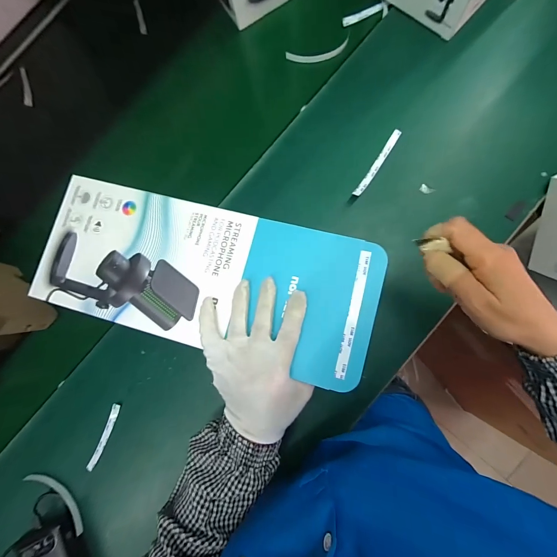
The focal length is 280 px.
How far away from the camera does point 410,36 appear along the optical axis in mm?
427

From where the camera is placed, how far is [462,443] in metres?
1.041

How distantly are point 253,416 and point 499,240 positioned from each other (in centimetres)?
38.4

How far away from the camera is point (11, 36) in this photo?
0.558 m

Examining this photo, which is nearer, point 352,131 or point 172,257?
point 172,257

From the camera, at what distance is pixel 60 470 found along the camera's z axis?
40.7 cm

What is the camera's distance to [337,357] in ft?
0.857

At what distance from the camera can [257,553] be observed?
22.6 cm

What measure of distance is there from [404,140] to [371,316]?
289mm

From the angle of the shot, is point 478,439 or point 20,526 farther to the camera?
point 478,439

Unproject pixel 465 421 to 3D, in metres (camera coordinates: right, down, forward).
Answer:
(0.702, 0.536, 1.043)

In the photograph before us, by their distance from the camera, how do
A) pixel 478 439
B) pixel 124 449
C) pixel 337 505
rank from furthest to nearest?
pixel 478 439 → pixel 124 449 → pixel 337 505

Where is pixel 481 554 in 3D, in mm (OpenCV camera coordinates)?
(127, 173, 174)

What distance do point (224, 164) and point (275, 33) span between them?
0.465 m

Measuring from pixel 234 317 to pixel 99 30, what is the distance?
78.1cm

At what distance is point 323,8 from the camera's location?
0.531 m

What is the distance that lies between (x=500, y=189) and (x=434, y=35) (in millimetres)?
264

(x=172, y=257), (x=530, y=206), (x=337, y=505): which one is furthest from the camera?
(x=530, y=206)

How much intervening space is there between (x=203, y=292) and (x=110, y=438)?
0.298 metres

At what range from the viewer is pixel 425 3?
0.398m

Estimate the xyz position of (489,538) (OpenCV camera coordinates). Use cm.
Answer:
(13.5, 16.6, 17.8)

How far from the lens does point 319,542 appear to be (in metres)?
0.206
